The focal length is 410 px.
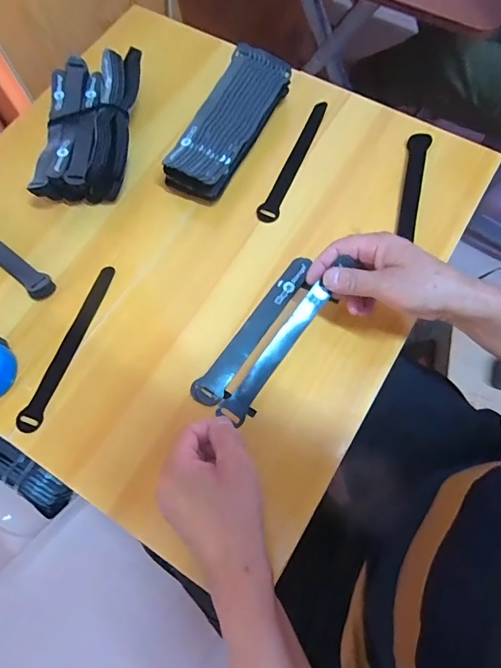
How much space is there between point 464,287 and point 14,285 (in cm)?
47.4

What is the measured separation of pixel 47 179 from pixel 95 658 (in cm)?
102.7

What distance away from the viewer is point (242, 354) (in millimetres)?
450

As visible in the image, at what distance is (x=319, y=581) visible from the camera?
16.80 inches

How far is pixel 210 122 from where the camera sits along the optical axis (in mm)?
504

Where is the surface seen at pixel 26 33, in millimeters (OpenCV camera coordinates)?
(-319, -428, 588)

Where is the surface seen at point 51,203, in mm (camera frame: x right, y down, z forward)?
(-250, -165, 520)

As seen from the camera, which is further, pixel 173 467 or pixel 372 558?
pixel 372 558

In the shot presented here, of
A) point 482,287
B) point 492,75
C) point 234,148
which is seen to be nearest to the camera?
point 482,287

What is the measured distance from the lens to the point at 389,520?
440mm

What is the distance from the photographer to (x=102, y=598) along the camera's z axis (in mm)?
969

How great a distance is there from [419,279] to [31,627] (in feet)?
3.649

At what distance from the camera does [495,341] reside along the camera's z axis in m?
0.372

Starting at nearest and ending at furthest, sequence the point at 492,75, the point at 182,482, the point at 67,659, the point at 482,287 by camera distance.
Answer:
the point at 182,482 < the point at 482,287 < the point at 492,75 < the point at 67,659

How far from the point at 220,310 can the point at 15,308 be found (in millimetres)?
236

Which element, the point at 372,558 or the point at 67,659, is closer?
the point at 372,558

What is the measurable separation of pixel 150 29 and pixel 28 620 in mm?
1193

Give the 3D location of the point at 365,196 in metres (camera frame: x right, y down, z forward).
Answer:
(0.157, -0.187, 0.563)

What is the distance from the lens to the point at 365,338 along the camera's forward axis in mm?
450

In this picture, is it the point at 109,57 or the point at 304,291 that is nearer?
the point at 304,291

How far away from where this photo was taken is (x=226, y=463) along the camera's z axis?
0.329 meters

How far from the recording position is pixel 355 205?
0.563 meters

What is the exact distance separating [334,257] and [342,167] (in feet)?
0.727
